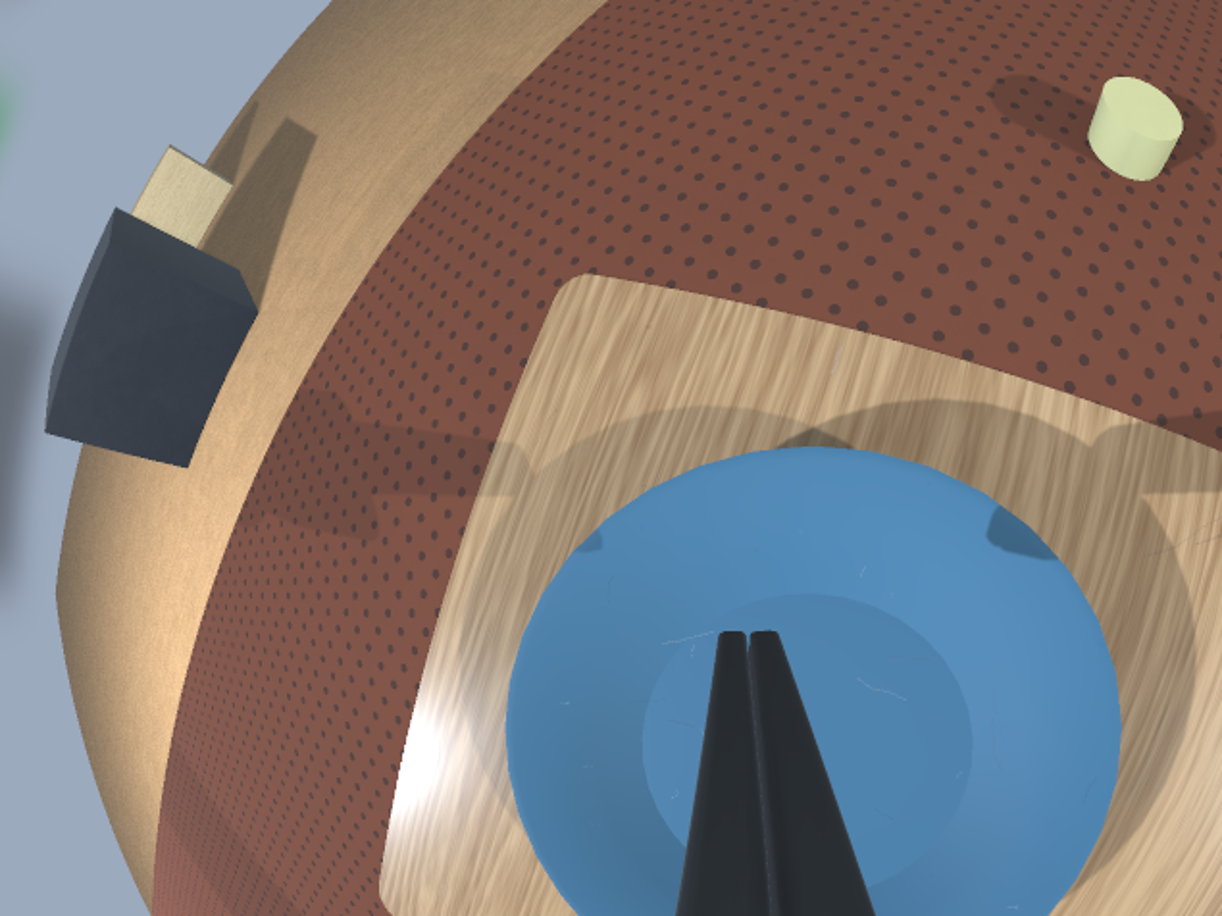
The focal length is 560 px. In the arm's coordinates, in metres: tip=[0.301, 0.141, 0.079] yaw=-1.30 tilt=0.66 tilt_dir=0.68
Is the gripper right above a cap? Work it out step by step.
Cap: pixel (1134, 127)
Going straight down, the gripper lands at: (788, 625)
Offset right in the image ≈ 0.125 m
Offset up in the image ≈ 0.141 m
Image right, in the arm's axes = (cos(yaw), sin(yaw)) = (cos(-1.30), sin(-1.30)) = (0.267, -0.964)
Image up, in the arm's axes = (-sin(yaw), cos(yaw)) = (0.964, 0.267)
Move = offset right · image right + offset up · image up = 0.125 · (0.267, -0.964) + 0.141 · (0.964, 0.267) = (0.169, -0.083) m
Goal = tip + move = (0.301, 0.141) + (0.169, -0.083) = (0.470, 0.058) m
Length of the move = √(0.169² + (-0.083)²) = 0.188 m
Lined up (within 0.02 m)? 0.188 ≥ 0.02, so no
